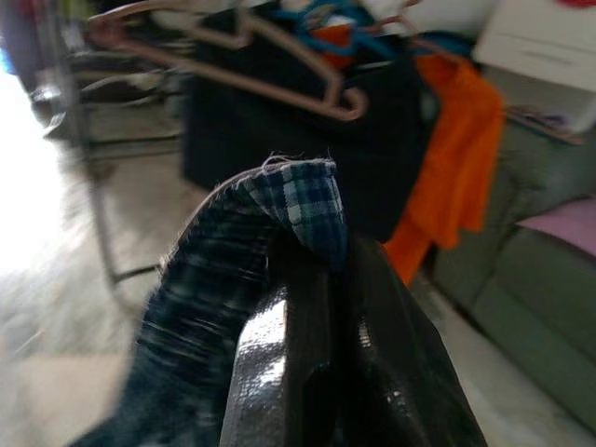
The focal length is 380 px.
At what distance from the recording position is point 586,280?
813 millimetres

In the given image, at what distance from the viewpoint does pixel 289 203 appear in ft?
0.244

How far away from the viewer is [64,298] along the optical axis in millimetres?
928

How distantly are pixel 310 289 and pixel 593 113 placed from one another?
1.156 metres

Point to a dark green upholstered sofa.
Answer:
[522, 299]

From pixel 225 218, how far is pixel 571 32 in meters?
1.123

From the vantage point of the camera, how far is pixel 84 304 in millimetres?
928

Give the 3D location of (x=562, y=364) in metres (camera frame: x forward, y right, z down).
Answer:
(0.899, 0.638, 0.346)

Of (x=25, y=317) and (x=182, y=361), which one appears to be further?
(x=25, y=317)

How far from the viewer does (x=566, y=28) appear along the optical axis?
0.885 metres

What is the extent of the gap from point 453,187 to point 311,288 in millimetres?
633

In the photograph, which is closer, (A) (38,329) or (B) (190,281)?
(B) (190,281)

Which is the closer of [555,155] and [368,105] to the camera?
[368,105]

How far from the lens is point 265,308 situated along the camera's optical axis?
6.5 centimetres

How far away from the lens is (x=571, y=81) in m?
0.917

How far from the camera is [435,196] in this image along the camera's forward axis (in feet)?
2.131

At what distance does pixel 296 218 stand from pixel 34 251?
1189 mm

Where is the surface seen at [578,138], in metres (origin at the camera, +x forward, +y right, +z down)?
(0.867, 0.652, -0.197)
